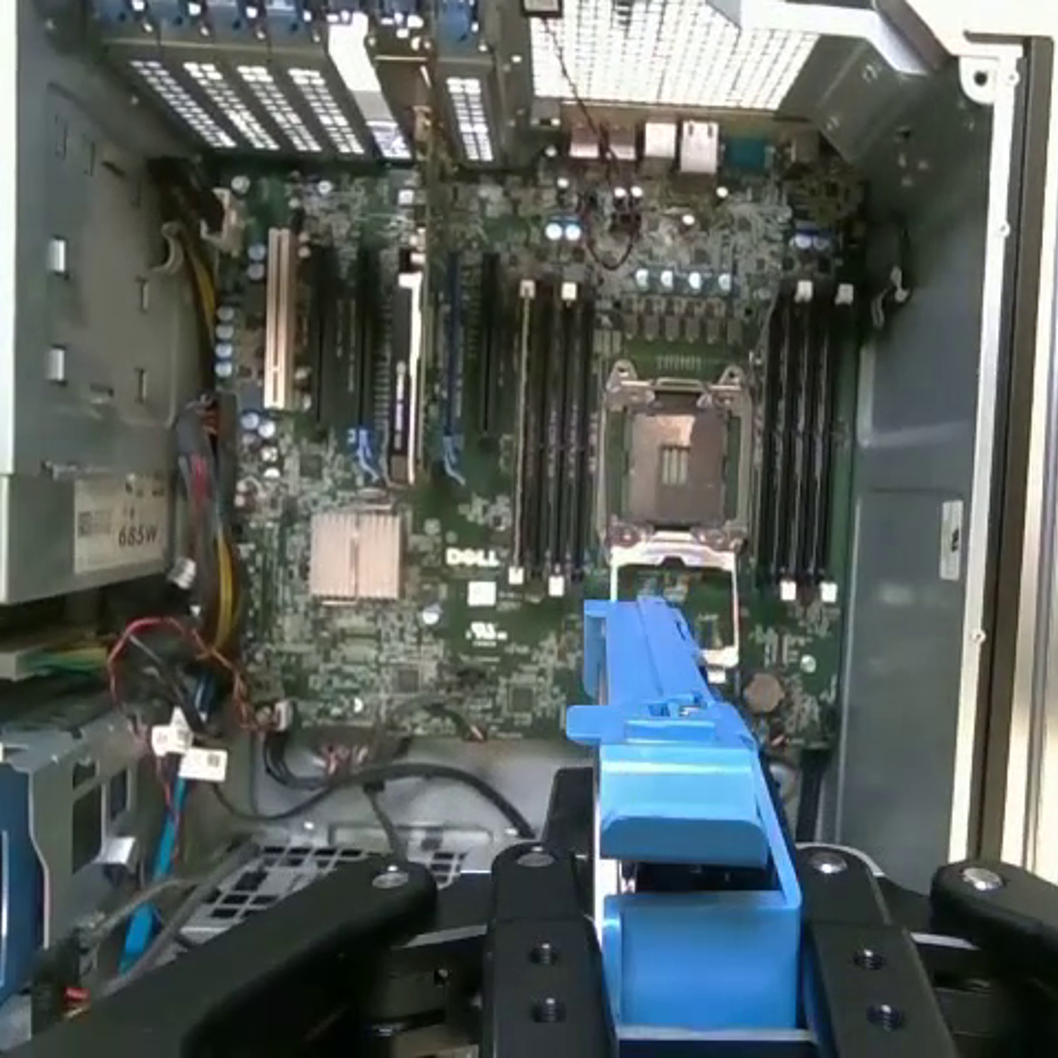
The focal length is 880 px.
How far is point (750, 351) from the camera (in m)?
0.448
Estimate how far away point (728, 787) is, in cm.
10.8
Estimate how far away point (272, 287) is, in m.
0.423
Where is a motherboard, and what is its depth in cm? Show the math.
Pixel: (552, 386)
Endpoints: (531, 734), (539, 163)
Span in the image = √((539 - 531)² + (734 - 163)²) = 571 px
Real span ≈ 29.1 cm
Distance = focal length · real span / span in the image = 880 · 29.1 / 571 = 44.8 cm
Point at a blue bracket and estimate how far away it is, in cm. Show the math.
Pixel: (684, 792)
Endpoints: (600, 829), (772, 802)
Span in the image = √((772 - 600)² + (829 - 802)²) = 174 px
Real span ≈ 2.2 cm
Distance = focal length · real span / span in the image = 880 · 2.2 / 174 = 11.1 cm
